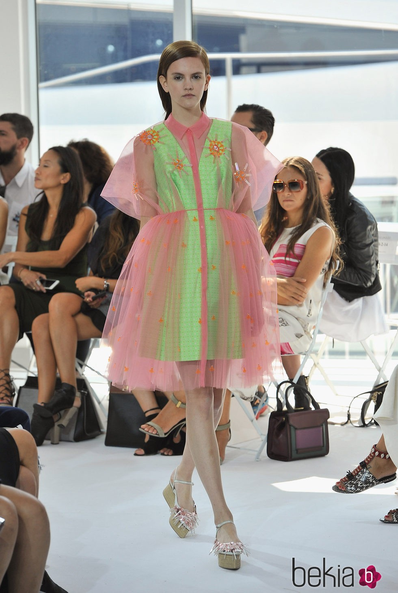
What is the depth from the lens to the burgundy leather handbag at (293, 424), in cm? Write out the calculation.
Edge pixels: (288, 380), (288, 462)
Actual size across the line of sight ≈ 37.5 cm
Size in pixels = 462 - 380 = 82 px
Focal length ≈ 1450 px
Distance = focal length · actual size / size in pixels = 1450 · 37.5 / 82 = 663.1 cm
